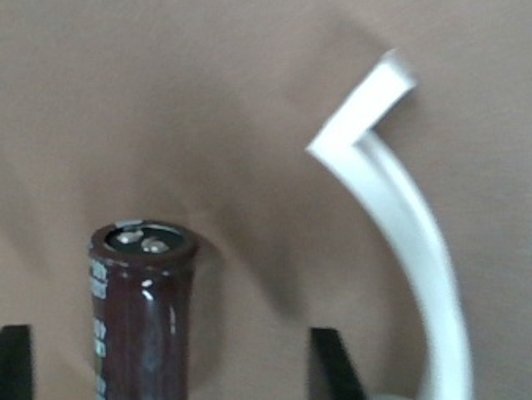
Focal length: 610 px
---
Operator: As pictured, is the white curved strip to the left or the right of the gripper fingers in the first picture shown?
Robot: Right
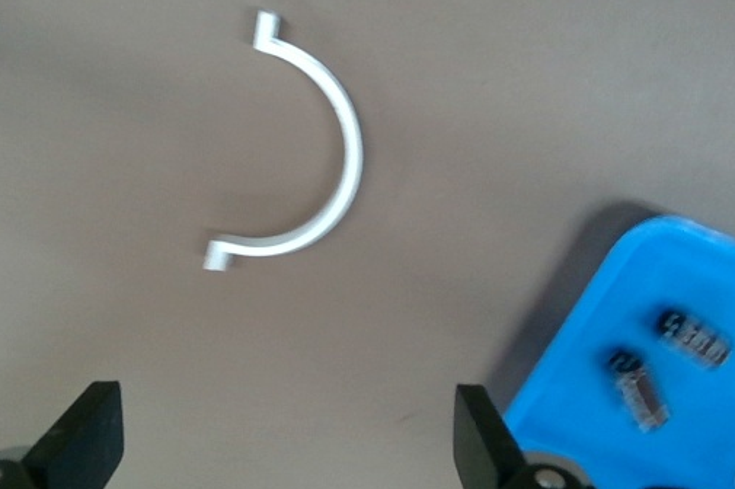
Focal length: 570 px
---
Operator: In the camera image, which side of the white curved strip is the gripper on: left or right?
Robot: Right
